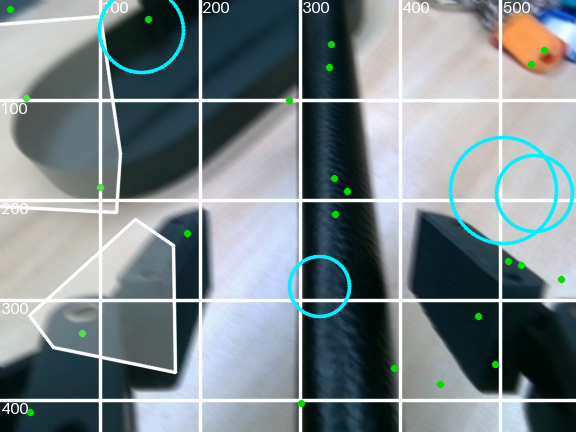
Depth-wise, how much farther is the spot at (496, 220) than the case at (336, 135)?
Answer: 8.3 centimetres.
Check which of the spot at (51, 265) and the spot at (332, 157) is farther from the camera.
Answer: The spot at (51, 265).
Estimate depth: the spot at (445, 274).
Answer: 9.0 centimetres.
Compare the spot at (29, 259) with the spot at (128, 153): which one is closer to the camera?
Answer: The spot at (29, 259).
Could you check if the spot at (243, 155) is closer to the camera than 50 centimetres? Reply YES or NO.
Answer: YES.
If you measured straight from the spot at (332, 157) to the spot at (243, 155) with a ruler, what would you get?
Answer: 14.9 centimetres.
